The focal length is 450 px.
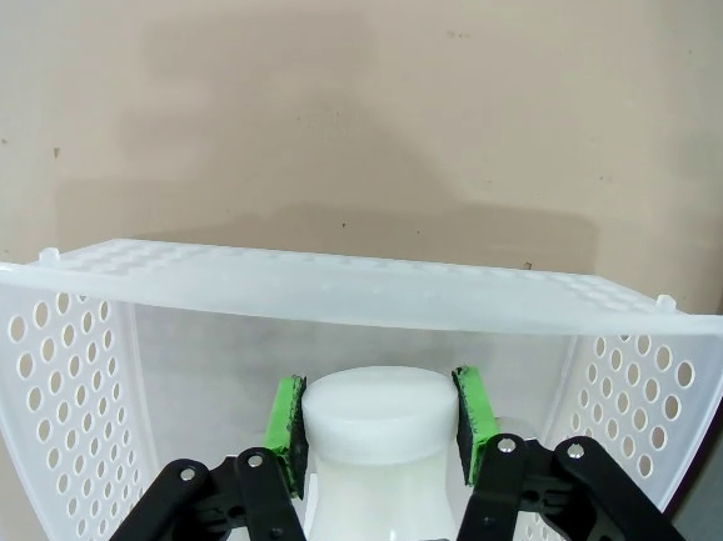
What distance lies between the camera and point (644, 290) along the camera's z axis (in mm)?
167

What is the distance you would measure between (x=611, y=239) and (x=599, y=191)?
2.0cm

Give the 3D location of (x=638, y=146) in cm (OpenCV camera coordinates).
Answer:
(10.9, -4.9, 15.0)

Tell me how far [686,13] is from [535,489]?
0.19 m

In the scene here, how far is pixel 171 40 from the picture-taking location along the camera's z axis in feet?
0.45

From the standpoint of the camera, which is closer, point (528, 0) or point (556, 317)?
point (556, 317)

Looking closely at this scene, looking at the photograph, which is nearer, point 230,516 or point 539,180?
point 230,516

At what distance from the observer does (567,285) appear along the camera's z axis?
0.14 metres

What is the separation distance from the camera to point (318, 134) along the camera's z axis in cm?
14.8

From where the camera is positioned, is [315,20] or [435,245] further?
[435,245]

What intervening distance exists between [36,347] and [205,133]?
91 millimetres

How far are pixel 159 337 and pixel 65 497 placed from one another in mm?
74

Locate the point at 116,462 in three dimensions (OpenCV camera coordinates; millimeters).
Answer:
(-102, 80, 158)

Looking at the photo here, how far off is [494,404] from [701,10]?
0.649 feet

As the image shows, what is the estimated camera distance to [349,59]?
5.56 inches

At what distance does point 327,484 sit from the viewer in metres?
0.13

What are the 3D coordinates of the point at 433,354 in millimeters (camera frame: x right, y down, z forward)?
(28, 32, 170)

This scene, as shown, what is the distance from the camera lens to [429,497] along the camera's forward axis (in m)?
0.13

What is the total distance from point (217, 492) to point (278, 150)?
10.9 cm

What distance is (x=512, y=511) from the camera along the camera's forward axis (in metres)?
0.08

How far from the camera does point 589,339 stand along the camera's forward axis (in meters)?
0.17
